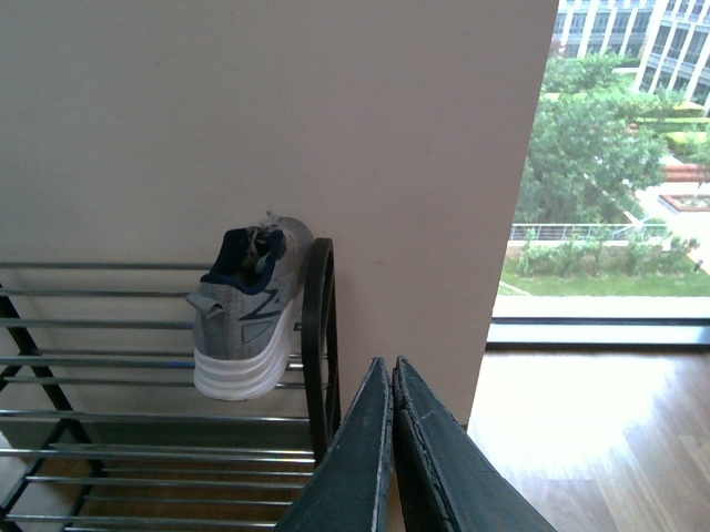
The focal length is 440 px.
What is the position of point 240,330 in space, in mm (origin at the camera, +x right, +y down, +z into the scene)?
(-90, 47, 345)

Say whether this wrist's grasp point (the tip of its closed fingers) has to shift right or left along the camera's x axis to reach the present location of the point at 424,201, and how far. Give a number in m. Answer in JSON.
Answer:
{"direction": "right", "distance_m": 0.078}

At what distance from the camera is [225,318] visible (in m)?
0.335

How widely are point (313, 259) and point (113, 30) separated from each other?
31.0 cm

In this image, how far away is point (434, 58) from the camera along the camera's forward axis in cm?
45.6

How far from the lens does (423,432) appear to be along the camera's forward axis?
0.242 feet

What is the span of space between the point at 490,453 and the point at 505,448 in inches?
1.38

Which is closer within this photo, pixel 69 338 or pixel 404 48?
pixel 404 48

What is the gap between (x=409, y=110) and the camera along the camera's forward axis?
1.594 feet

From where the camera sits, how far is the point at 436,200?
21.58 inches

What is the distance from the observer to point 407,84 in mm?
471

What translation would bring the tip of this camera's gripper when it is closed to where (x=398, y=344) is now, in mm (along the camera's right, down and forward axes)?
(59, 90, 582)

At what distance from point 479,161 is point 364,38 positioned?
18.9cm

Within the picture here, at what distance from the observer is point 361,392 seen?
0.084 meters

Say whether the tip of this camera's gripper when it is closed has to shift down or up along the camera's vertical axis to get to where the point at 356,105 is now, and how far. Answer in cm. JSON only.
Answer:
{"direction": "up", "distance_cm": 20.4}

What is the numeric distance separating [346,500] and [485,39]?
48.8 cm

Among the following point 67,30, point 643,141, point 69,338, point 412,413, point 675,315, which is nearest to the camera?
point 412,413

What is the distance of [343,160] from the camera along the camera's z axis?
0.519 m

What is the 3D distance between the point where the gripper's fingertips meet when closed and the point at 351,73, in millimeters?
432

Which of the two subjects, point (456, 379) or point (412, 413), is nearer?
point (412, 413)

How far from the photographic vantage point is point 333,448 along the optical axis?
0.231 feet

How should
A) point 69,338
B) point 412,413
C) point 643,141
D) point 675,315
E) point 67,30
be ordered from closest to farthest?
point 412,413
point 67,30
point 69,338
point 643,141
point 675,315

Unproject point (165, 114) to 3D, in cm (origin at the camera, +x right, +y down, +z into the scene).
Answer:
(-21.1, -17.5, 49.1)

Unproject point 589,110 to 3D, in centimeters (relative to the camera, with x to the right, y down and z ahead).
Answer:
(49.0, -33.7, 91.6)

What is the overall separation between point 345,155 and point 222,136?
142 millimetres

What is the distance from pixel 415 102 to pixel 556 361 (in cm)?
87.6

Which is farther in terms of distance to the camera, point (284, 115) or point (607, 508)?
point (607, 508)
